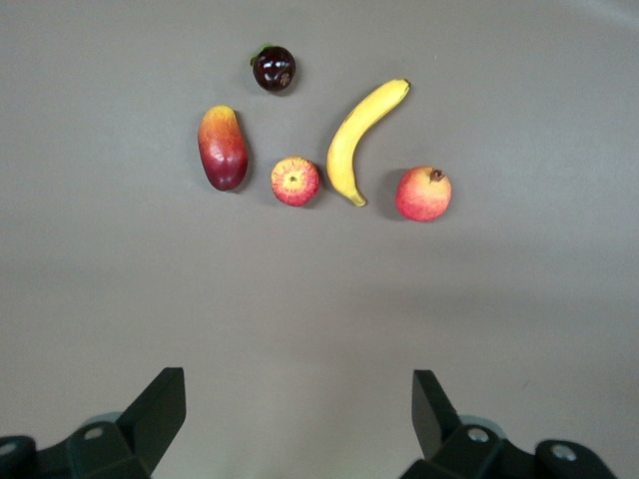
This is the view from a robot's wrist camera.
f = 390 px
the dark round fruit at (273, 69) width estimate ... 58 mm.
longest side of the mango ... 117 mm.
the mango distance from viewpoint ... 541 mm.
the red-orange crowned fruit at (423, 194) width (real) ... 72 mm.
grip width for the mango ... 65 mm.
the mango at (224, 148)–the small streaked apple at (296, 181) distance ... 111 mm.
